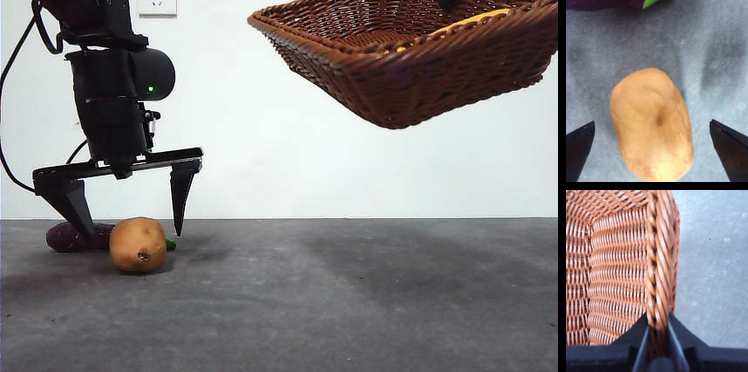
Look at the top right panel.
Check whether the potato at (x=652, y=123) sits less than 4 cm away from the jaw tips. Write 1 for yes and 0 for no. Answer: 1
